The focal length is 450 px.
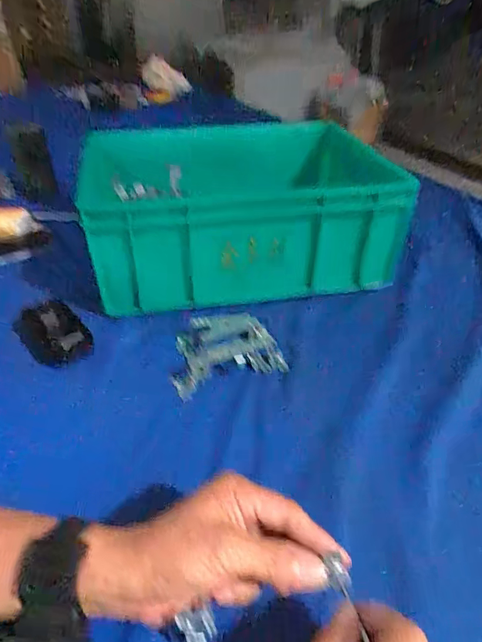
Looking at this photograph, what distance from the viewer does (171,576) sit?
0.25 meters

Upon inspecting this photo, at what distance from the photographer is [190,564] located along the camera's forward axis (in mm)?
251

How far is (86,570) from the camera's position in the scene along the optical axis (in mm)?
260

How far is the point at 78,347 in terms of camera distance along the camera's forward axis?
0.53m

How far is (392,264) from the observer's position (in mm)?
607

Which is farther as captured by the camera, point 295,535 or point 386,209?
point 386,209

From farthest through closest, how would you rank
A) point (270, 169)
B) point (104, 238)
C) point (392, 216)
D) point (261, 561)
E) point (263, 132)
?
point (270, 169), point (263, 132), point (392, 216), point (104, 238), point (261, 561)

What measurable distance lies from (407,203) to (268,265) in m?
0.19

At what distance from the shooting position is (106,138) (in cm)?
72.0

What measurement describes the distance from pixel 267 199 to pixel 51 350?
309mm

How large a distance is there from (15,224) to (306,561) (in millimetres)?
725

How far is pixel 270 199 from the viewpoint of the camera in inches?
20.47

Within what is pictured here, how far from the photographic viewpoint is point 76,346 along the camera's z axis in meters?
0.53

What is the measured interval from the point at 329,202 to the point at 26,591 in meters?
0.46

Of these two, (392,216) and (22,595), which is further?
(392,216)

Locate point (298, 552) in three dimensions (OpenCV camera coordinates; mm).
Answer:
(35, 140, 262)

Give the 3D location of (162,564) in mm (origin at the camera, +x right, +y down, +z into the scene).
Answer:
(-46, 142, 252)

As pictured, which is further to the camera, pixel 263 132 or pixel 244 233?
pixel 263 132

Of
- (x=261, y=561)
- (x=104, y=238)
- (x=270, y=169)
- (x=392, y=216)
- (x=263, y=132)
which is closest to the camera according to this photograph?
(x=261, y=561)

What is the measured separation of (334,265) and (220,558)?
433 millimetres

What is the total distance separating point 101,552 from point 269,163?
0.67 metres

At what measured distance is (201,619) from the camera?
26.4cm

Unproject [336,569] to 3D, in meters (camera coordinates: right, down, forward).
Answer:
(0.059, 0.152, 0.266)
